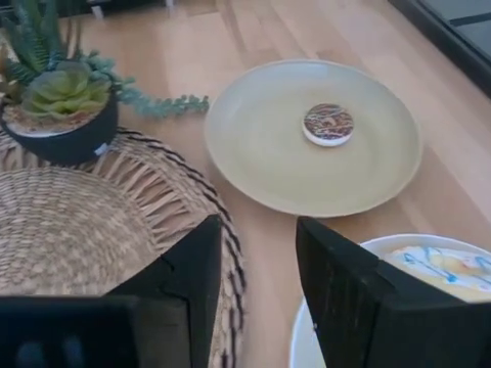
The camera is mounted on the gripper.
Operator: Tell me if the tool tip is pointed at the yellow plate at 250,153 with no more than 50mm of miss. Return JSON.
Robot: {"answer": true}
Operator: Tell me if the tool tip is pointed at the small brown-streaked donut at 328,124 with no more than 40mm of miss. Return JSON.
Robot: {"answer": false}
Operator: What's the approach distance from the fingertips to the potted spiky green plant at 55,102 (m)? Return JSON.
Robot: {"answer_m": 0.169}
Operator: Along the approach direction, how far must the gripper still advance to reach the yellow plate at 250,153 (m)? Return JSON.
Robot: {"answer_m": 0.212}
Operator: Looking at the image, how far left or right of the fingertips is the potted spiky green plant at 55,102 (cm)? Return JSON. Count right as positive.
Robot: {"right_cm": -14.6}
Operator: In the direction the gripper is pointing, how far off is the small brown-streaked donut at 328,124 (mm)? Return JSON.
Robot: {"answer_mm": 224}
